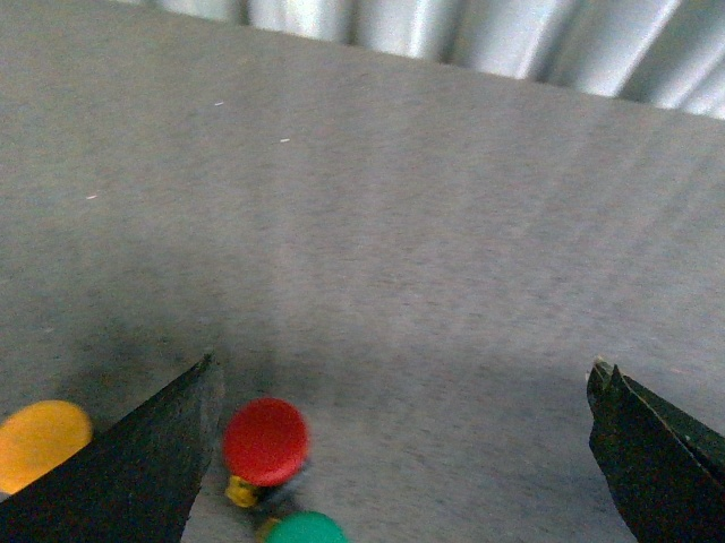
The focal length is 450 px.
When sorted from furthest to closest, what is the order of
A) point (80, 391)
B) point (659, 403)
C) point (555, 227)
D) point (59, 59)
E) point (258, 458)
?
point (59, 59)
point (555, 227)
point (80, 391)
point (258, 458)
point (659, 403)

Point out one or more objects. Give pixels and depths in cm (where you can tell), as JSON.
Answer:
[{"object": "yellow button", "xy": [42, 440], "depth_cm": 18.6}, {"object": "red button", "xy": [264, 440], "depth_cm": 19.5}, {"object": "grey table", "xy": [397, 227], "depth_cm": 38.3}, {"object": "green button", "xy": [306, 528]}]

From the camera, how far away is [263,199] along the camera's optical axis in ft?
1.256

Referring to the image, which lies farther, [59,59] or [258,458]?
[59,59]

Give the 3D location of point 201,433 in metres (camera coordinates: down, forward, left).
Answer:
(0.031, 0.088, 0.032)

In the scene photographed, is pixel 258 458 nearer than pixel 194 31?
Yes

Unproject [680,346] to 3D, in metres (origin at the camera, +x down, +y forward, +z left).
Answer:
(0.054, 0.349, -0.248)

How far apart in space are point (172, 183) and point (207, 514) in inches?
10.33

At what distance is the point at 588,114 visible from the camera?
54.9 cm

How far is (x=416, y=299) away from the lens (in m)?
0.340

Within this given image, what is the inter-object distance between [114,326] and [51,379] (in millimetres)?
46

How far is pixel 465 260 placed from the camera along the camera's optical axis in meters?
0.372

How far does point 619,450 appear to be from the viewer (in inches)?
3.48

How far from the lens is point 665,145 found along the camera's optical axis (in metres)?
0.530

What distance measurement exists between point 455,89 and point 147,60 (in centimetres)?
35.0

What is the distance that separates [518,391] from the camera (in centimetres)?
30.5

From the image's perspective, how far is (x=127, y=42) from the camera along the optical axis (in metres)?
0.504

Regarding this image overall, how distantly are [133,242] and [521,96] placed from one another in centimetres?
46.8
